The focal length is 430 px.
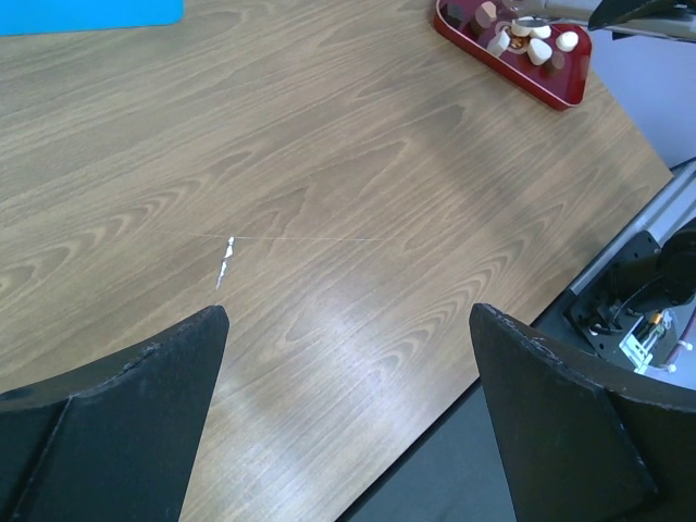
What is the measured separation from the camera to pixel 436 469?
383 millimetres

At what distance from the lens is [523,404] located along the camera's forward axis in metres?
0.10

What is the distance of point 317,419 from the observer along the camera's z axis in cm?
36.4

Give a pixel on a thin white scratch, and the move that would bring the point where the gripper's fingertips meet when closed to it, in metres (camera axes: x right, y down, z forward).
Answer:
(224, 261), offset (-0.111, -0.020, 0.227)

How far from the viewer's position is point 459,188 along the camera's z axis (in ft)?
1.61

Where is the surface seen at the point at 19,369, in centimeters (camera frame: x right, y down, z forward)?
(-24.0, 7.6, 30.4)

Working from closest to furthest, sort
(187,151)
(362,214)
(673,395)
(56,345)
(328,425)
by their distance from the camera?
1. (673,395)
2. (56,345)
3. (328,425)
4. (187,151)
5. (362,214)

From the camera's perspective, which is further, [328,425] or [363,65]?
[363,65]

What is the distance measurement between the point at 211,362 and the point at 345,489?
275 millimetres

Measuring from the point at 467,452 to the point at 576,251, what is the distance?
0.29 m

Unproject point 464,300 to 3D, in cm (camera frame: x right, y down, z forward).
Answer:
(12.0, 3.9, 45.0)

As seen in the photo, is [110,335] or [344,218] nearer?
[110,335]

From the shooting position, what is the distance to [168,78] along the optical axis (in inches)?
16.03

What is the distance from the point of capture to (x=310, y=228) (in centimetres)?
41.3

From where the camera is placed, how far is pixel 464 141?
515 millimetres

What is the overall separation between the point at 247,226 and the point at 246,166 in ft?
0.20

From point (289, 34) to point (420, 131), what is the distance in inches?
7.18

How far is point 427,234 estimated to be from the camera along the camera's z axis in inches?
18.03
